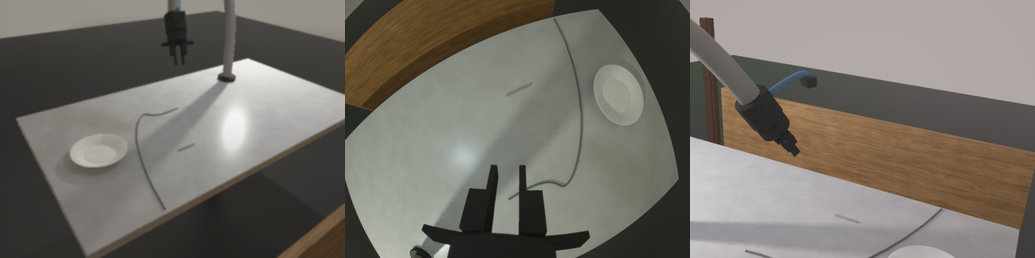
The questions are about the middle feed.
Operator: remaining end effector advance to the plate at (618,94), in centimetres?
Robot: 27.0
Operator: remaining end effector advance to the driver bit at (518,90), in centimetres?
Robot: 27.3
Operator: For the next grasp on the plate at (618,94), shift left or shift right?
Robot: right
